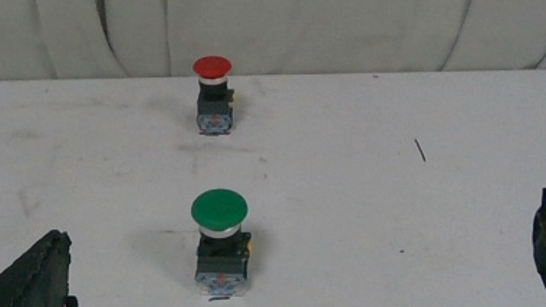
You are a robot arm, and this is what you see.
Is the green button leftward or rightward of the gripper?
Left
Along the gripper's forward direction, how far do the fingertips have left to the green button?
Approx. 223 millimeters
